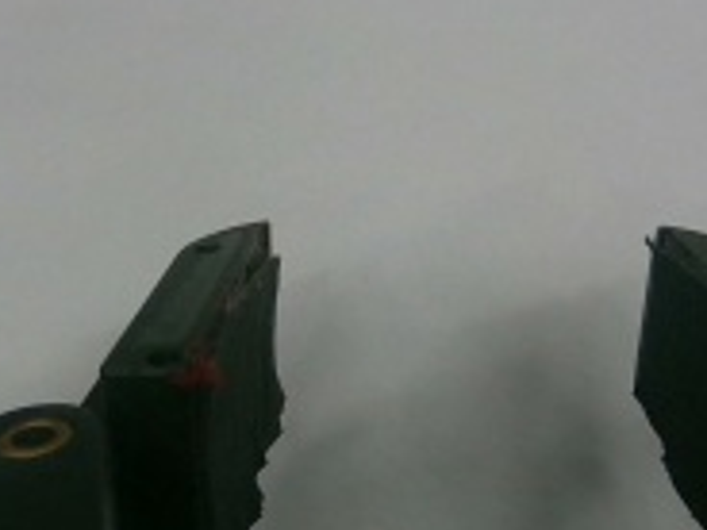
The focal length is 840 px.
Query: From where the camera sits, does the surface at (559, 124) lie nearer than the surface at (359, 474)? Reply YES or NO.
Result: NO
Query: From where the camera sits, does the surface at (505, 497) lie nearer than the surface at (270, 128)? Reply YES or NO.
Result: YES
Query: How long would a straight line from the surface at (128, 193) to the surface at (559, 193) be?
Result: approximately 2.9 inches
